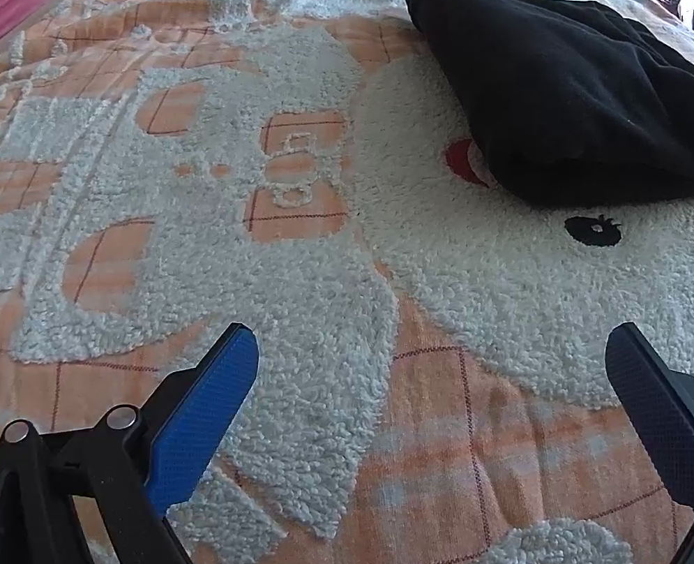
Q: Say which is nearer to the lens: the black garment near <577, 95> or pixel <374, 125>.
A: the black garment near <577, 95>
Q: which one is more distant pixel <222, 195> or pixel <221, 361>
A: pixel <222, 195>
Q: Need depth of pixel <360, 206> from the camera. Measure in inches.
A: 7.9 inches
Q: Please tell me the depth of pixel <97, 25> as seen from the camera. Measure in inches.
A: 11.7 inches
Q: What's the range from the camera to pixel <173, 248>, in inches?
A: 7.2 inches
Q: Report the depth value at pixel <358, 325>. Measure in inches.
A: 6.3 inches
